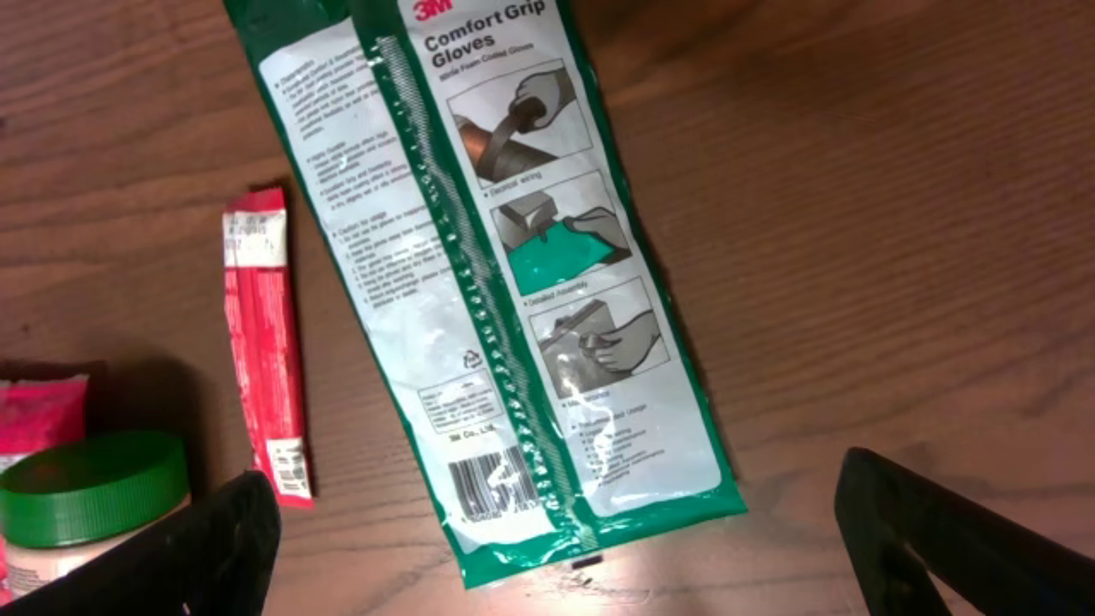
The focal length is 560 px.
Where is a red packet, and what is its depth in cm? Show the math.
Pixel: (257, 216)
Edge pixels: (233, 353), (296, 347)
Apparent size = √((296 - 233)² + (353 - 347)²) = 63 px
True size ≈ 3.0 cm
Distance from the camera = focal length × true size / apparent size = 560 × 3.0 / 63 = 26.7 cm
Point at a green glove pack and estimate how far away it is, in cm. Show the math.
Pixel: (432, 96)
Edge pixels: (353, 304), (630, 203)
Apparent size = √((630 - 353)² + (304 - 203)²) = 295 px
True size ≈ 12.8 cm
Distance from the camera = focal length × true size / apparent size = 560 × 12.8 / 295 = 24.3 cm
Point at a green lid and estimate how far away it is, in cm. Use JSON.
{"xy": [86, 490], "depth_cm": 22.3}
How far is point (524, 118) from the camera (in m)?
0.222
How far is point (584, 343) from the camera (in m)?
0.234
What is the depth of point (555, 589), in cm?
27.7
